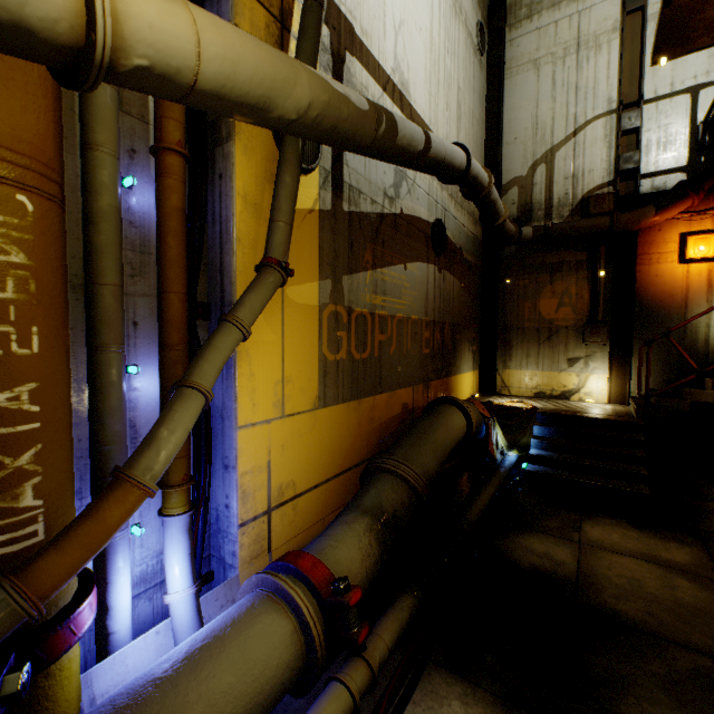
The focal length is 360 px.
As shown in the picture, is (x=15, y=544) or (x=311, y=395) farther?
(x=311, y=395)

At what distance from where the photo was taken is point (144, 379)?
11.1 ft

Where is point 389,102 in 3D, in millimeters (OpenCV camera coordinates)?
(568, -4396, 6156)

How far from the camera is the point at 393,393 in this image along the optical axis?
21.7 ft

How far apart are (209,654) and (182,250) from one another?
10.3 feet

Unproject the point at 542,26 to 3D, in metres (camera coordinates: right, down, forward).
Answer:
(5.39, -9.61, 10.37)

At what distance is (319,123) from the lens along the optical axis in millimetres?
2945

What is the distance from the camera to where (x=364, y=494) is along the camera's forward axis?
430cm

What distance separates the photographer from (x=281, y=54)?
98.8 inches

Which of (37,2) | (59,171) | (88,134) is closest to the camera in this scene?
(37,2)

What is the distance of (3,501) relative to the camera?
207cm

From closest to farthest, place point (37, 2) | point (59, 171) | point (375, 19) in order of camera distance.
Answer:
1. point (37, 2)
2. point (59, 171)
3. point (375, 19)

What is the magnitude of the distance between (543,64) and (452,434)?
11.5m

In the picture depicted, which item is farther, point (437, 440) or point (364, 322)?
point (364, 322)

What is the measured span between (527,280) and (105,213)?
10853mm

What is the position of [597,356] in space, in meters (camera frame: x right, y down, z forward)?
(6.69, -0.02, 9.94)

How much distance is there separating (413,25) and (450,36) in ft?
7.59

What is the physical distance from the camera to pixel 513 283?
1105cm

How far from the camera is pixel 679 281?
8930 mm

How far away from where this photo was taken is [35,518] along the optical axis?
7.20ft

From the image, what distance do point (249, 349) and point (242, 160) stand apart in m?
1.96

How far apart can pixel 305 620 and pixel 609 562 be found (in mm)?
4235

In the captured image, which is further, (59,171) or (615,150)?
(615,150)
